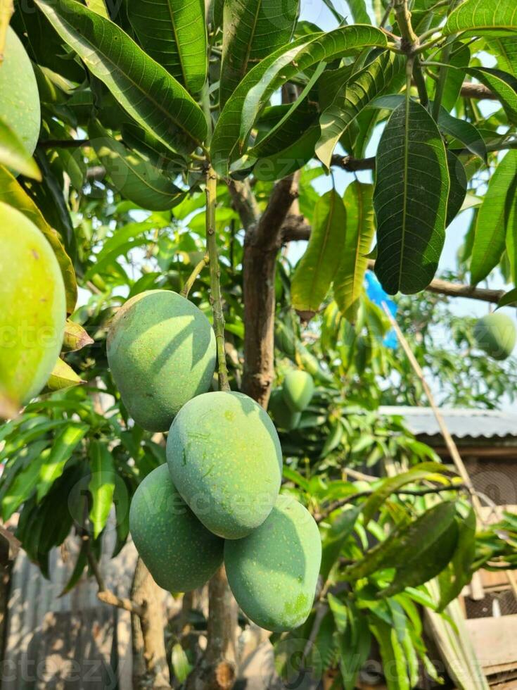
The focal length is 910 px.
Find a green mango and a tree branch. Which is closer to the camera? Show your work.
Green mango: pixel (226, 461), depth ≈ 63.8 cm
Tree branch: pixel (264, 289), depth ≈ 106.0 cm
Comparison: 63.8 < 106.0
Closer to the camera: green mango
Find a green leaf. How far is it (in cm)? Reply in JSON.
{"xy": [410, 200], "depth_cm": 73.3}
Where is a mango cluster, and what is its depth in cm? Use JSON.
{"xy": [209, 470], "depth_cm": 63.3}
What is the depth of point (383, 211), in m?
0.737
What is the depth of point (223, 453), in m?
0.640
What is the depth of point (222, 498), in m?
0.633
